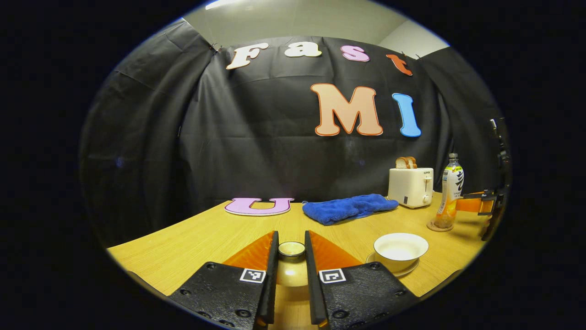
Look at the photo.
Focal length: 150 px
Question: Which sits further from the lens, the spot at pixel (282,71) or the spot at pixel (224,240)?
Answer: The spot at pixel (282,71)

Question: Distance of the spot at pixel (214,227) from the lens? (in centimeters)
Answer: Approximately 35.8 centimetres

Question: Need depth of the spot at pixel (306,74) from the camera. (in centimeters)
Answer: Approximately 80.9 centimetres

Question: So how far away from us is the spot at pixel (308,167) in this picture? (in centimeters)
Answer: Approximately 80.6 centimetres

